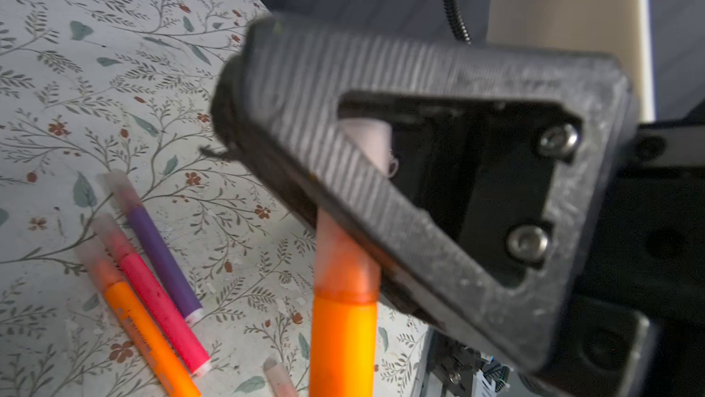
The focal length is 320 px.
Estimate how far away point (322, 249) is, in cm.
6.8
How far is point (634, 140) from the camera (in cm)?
7.7
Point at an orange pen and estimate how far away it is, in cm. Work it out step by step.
Position in the image: (342, 358)
Opposite edges: (310, 365), (373, 368)
Size in the image = sqrt((373 - 310)^2 + (368 - 365)^2) = 63 px
Physical size: about 1.4 cm
Distance from the camera = focal length * physical size / size in the image = 320 * 1.4 / 63 = 7.1 cm
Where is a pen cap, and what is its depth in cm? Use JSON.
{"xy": [346, 260], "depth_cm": 6.6}
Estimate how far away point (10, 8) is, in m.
0.283
